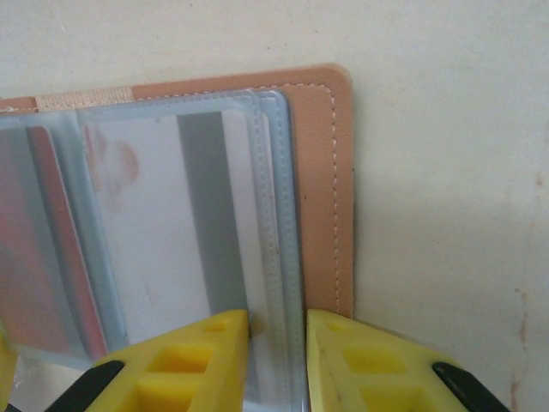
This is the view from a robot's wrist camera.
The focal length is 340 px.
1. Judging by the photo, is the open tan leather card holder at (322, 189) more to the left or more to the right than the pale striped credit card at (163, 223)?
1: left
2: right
2
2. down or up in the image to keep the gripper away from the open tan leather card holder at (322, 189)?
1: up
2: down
2
